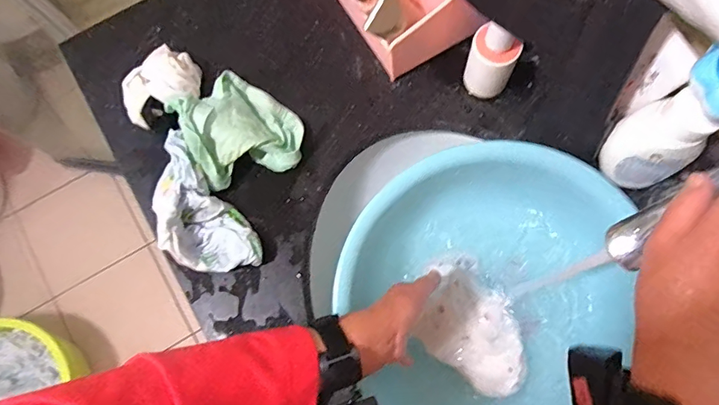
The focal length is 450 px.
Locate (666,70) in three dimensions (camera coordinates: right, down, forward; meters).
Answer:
(0.275, -0.118, 0.391)

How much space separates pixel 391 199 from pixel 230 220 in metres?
0.175

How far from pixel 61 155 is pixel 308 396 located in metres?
1.451

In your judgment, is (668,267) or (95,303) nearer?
(668,267)

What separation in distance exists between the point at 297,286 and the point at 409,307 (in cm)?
13.1

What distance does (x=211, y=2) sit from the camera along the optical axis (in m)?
0.593

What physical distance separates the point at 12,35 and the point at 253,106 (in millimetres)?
1448

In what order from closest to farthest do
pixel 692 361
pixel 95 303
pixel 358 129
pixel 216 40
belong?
pixel 692 361 < pixel 358 129 < pixel 216 40 < pixel 95 303

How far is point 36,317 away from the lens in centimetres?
133.0

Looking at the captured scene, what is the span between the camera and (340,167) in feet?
1.732

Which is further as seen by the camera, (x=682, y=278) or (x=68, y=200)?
(x=68, y=200)

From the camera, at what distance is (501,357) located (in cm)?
51.7

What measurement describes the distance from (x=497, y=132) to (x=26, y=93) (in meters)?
1.513

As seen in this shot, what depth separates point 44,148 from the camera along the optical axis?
4.715 feet

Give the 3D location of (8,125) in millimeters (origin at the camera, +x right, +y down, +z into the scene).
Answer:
(-1027, -221, 1392)

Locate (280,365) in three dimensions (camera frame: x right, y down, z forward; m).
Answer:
(-0.059, 0.122, 0.330)

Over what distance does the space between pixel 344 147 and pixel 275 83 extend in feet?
0.410

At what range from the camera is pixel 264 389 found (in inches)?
12.57

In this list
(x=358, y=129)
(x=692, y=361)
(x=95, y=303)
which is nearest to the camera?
(x=692, y=361)

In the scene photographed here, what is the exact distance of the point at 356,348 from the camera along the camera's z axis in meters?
0.363

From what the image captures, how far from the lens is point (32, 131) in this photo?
1445 millimetres

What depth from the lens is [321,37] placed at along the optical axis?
1.861 ft

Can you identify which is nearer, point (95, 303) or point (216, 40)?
point (216, 40)
